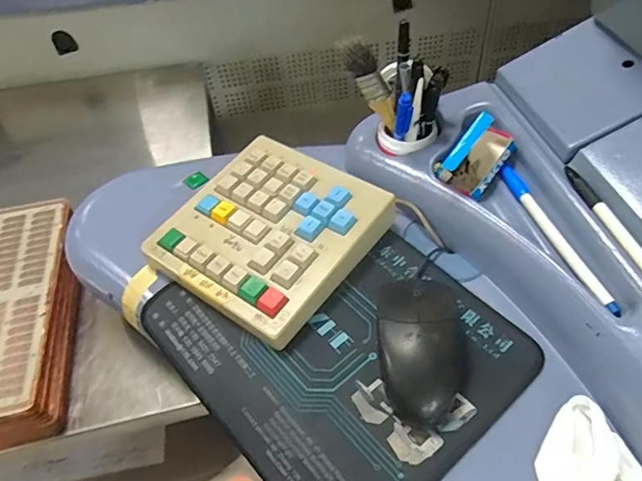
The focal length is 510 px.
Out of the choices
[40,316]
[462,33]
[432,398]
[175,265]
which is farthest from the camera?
[462,33]

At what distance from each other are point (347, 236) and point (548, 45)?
0.257 m

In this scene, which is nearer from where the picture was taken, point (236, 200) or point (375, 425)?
point (375, 425)

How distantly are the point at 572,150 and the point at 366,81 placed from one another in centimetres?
17.7

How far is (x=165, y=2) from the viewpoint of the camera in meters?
0.781

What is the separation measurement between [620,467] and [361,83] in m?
0.340

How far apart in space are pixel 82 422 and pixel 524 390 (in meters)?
0.388

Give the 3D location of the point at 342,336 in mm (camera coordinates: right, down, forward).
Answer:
(17, 73, 386)

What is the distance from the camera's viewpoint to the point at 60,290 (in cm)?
54.0

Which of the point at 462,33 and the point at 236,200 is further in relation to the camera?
the point at 462,33

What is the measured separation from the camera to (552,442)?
31.8 centimetres

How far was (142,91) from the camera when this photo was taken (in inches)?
33.26

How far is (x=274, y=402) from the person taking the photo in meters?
0.359

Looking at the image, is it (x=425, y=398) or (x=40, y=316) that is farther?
(x=40, y=316)

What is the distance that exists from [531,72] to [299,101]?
1.919 ft

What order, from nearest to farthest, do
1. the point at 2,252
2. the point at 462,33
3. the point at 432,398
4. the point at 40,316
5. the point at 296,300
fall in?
the point at 432,398 < the point at 296,300 < the point at 40,316 < the point at 2,252 < the point at 462,33

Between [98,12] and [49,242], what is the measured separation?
40.3 cm

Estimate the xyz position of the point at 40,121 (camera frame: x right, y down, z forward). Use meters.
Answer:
(-0.424, -0.182, 0.809)

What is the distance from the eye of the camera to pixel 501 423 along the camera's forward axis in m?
0.332

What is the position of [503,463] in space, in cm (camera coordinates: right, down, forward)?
(11.6, 14.1, 31.6)

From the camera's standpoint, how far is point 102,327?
54.4cm

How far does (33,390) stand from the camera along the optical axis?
45.5cm

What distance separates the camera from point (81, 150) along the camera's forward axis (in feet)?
2.421
